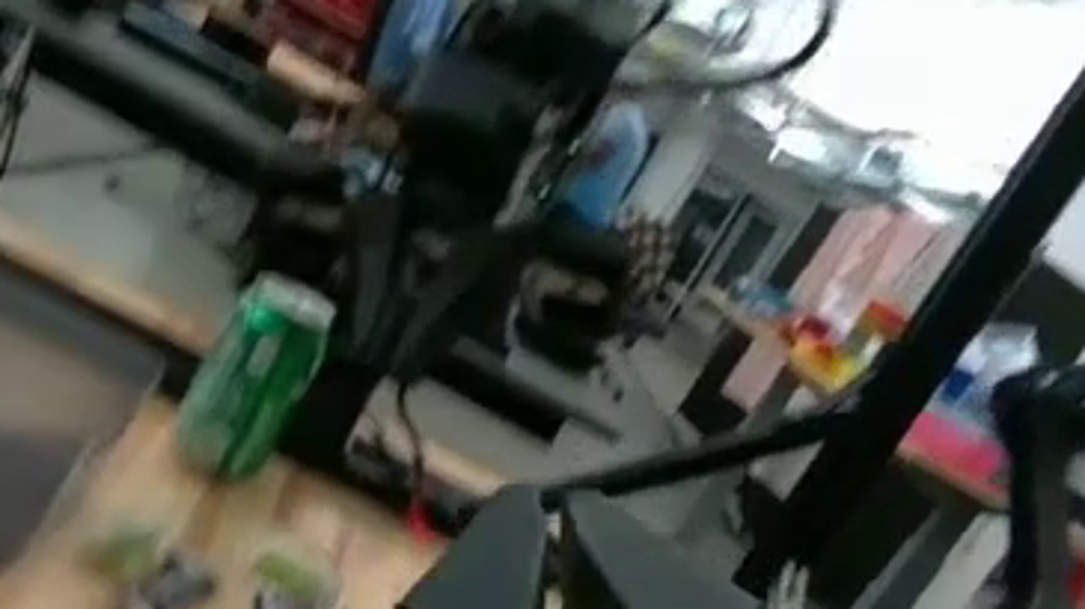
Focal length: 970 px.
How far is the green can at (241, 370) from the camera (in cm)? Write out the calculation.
Actual span ≈ 6.0 cm
Edges: (209, 354), (296, 400)
Span in pixels = √((296 − 209)² + (400 − 354)²) = 98 px
Distance = focal length × actual span / span in pixels = 970 × 6.0 / 98 = 59.4 cm
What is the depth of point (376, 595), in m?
0.58
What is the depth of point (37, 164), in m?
3.76
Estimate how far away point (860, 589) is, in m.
2.53
